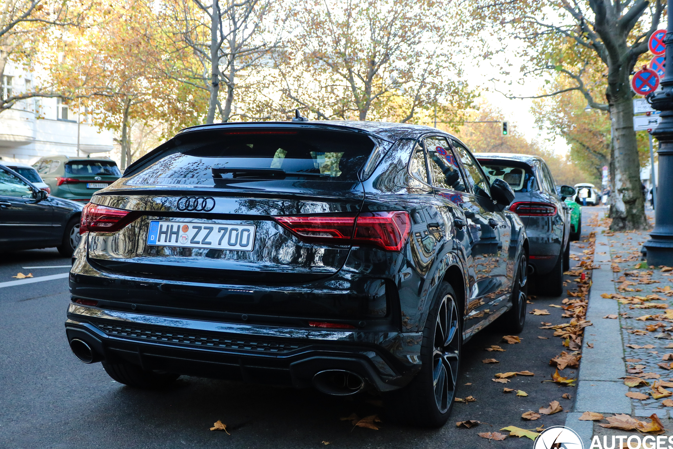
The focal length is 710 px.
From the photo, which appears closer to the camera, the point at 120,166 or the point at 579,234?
the point at 579,234

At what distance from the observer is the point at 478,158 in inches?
332

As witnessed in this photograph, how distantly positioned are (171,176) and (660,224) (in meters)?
8.20

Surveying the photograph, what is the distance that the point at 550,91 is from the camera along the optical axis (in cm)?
5264

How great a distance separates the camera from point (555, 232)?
8.04 m

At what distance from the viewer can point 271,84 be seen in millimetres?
37295

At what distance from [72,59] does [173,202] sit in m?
33.5

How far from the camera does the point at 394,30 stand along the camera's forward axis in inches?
1391

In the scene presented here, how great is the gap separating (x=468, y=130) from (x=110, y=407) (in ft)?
251

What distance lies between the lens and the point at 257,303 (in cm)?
325

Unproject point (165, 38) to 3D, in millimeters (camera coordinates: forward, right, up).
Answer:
(31837, -7738, 8377)

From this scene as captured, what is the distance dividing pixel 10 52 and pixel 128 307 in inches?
1090

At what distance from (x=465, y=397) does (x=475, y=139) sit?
76.3 metres

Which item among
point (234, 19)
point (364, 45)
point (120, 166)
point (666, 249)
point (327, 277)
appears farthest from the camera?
point (120, 166)

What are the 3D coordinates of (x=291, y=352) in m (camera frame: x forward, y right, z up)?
(3.20, -0.20, -0.57)

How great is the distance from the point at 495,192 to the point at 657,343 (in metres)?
1.66

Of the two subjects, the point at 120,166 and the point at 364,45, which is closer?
the point at 364,45

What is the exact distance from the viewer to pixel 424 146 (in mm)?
4300

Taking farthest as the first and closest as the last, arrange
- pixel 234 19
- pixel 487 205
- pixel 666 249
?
pixel 234 19, pixel 666 249, pixel 487 205

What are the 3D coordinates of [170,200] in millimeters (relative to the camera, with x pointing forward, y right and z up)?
(3449, -807, 119)

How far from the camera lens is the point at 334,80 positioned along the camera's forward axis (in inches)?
1487

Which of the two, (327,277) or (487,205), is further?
(487,205)

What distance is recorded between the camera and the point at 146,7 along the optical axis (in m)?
28.8
